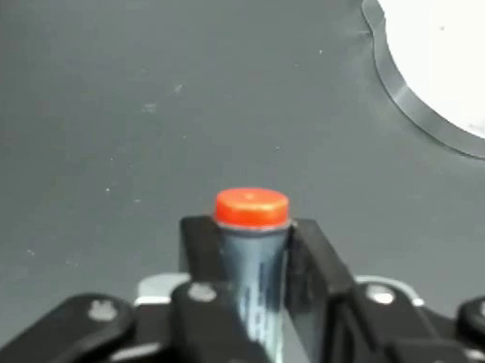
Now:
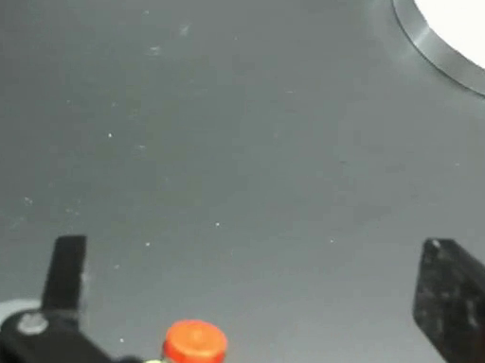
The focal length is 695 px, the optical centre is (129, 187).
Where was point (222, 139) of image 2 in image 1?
[212, 194]
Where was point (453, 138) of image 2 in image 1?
[430, 193]
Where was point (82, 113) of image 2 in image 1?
[81, 169]
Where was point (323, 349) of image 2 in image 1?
out of view
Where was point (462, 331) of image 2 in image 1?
on the gripper
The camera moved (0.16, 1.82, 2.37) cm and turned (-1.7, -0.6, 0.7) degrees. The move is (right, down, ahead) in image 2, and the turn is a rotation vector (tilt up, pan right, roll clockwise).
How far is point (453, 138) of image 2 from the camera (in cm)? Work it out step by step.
Match in image 1: (430, 193)
Lens distortion: small
With the camera's turn undone = (430, 193) rotated by (1.7, 0.6, -0.7) degrees = (439, 169)
Parallax in y = 169 - 138 = 31 px
Pixels from centre = 169 - 187 = -18 px
Depth = (focal length * move down - pixels from centre * move ahead) / parallax = (695 * 1.82 - (-18) * 2.37) / 31 = (1264.9 - (-42.66)) / 31 = 1307.56 / 31 = 42.2 cm
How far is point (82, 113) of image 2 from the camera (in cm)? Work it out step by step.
Match in image 1: (81, 169)
Lens distortion: small
With the camera's turn undone = (81, 169) rotated by (1.7, 0.6, -0.7) degrees = (88, 149)
Parallax in y = 149 - 113 = 36 px
Pixels from centre = 149 - 187 = -38 px
Depth = (focal length * move down - pixels from centre * move ahead) / parallax = (695 * 1.82 - (-38) * 2.37) / 36 = (1264.9 - (-90.06)) / 36 = 1354.96 / 36 = 37.6 cm
